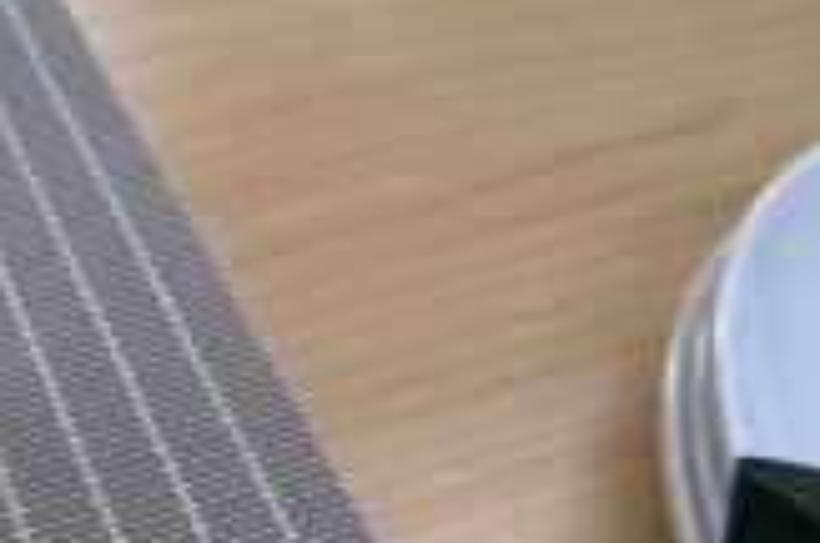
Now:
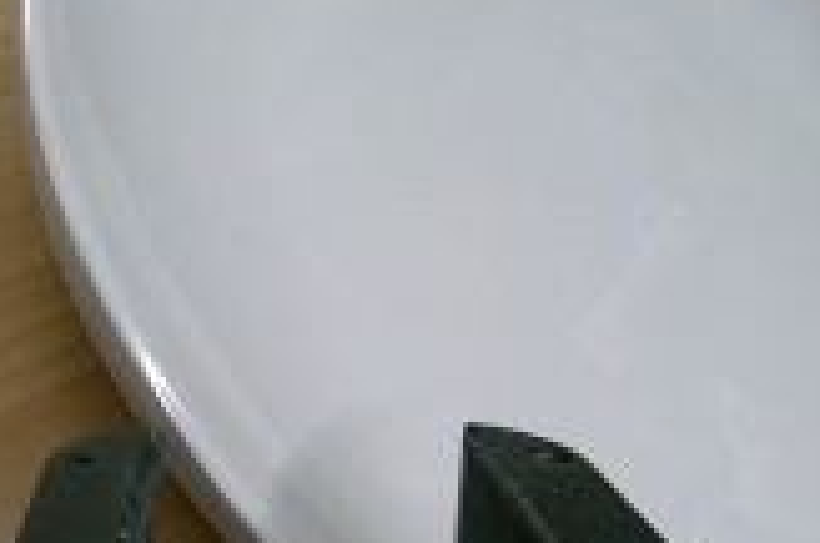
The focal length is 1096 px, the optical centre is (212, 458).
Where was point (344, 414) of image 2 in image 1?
out of view
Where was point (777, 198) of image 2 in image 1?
out of view
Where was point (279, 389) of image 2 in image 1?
out of view
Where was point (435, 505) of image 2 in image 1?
out of view
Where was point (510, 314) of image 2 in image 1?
out of view
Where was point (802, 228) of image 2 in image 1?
out of view
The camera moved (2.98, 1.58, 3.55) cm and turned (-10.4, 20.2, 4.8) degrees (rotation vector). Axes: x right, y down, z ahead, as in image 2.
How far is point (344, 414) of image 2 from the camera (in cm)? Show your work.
In image 1: out of view, so can't triangulate
Depth by eye ~ 13.0 cm
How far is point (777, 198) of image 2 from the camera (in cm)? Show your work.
In image 1: out of view, so can't triangulate
Depth by eye ~ 20.6 cm
